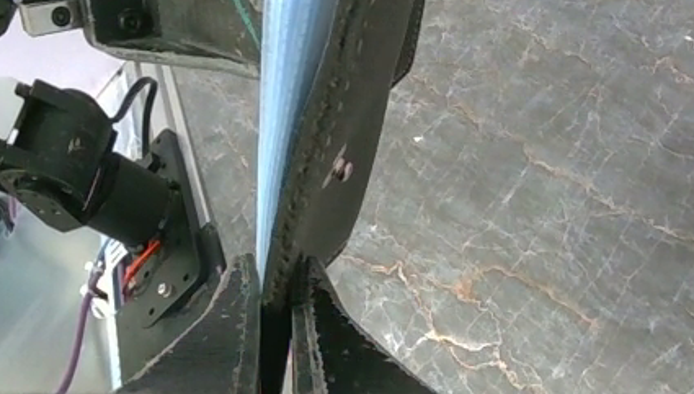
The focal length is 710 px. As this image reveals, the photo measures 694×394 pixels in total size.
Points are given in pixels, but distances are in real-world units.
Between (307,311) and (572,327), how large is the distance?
22.3 cm

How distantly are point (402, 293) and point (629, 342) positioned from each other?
0.393 ft

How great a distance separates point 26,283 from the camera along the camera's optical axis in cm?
71.5

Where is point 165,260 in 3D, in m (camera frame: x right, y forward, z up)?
(-0.139, 0.532, -0.049)

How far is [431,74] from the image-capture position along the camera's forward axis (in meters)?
0.438

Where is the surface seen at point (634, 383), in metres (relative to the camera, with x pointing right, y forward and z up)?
(0.109, 0.279, -0.071)

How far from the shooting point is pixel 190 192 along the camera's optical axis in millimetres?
567

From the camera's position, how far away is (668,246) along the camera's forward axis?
29.4 cm

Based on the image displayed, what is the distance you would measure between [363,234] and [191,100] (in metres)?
0.303

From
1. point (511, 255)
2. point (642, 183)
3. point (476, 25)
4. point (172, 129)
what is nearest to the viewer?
point (642, 183)

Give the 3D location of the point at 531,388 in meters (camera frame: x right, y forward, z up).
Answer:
(0.077, 0.304, -0.080)

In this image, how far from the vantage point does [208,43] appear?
0.170m

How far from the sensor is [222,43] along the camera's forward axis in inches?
6.51

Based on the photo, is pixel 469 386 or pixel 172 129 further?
pixel 172 129

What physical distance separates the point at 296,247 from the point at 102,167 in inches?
16.98

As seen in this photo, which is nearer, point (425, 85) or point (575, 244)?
point (575, 244)

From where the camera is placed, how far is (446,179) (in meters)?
0.391

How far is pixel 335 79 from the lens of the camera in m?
0.098

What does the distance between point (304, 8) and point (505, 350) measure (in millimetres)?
258

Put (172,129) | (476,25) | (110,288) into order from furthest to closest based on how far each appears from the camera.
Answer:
(172,129) → (110,288) → (476,25)

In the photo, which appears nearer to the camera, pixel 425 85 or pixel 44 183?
pixel 425 85

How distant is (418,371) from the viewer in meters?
0.345

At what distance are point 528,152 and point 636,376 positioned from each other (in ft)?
0.408
